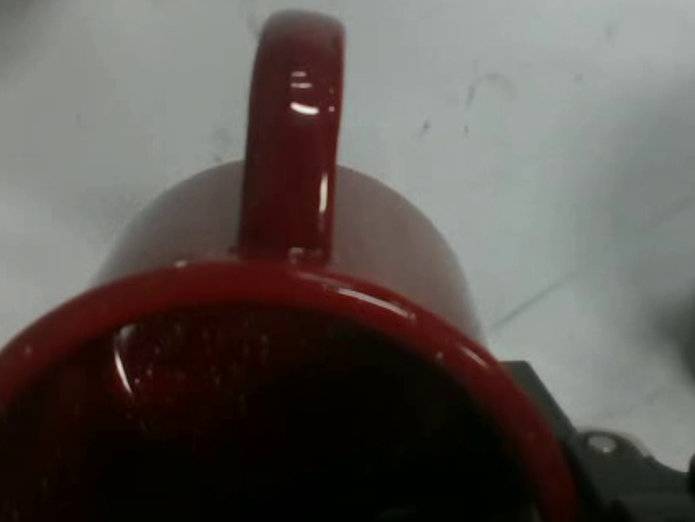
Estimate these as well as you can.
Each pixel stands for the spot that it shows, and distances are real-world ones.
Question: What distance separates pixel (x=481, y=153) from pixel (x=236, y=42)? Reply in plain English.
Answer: The distance of pixel (x=481, y=153) from pixel (x=236, y=42) is about 7.9 cm.

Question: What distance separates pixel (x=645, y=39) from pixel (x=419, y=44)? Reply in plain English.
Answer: Pixel (x=645, y=39) and pixel (x=419, y=44) are 6.4 cm apart.

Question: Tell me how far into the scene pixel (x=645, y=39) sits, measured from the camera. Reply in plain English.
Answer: The distance between the lens and pixel (x=645, y=39) is 28.9 cm.

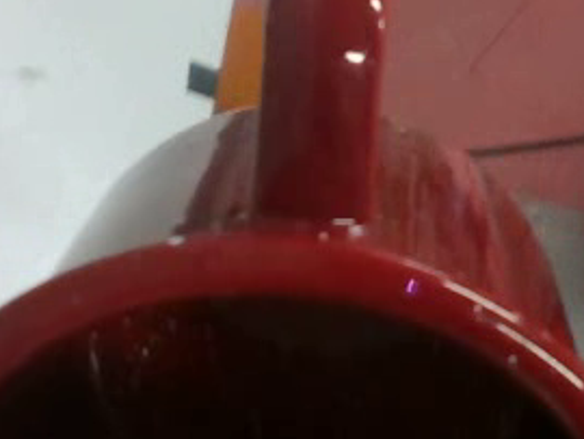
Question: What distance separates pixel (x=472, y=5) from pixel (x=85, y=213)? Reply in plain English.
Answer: The distance of pixel (x=472, y=5) from pixel (x=85, y=213) is about 73.1 cm.

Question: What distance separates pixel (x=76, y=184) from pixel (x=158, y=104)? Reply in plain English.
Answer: Pixel (x=76, y=184) and pixel (x=158, y=104) are 5.7 cm apart.

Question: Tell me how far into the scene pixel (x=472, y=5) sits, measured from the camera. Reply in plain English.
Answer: The distance between the lens and pixel (x=472, y=5) is 117.7 cm.

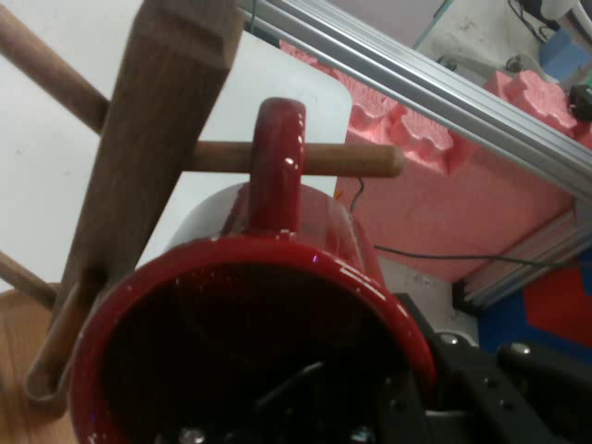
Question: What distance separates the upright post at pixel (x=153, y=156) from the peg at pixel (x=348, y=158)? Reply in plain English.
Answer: The distance of the upright post at pixel (x=153, y=156) from the peg at pixel (x=348, y=158) is about 5.2 cm.

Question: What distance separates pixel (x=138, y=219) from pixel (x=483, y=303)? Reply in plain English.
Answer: Pixel (x=138, y=219) and pixel (x=483, y=303) are 129.5 cm apart.

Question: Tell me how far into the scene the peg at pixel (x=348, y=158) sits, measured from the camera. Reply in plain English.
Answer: The distance between the lens and the peg at pixel (x=348, y=158) is 14.4 cm.

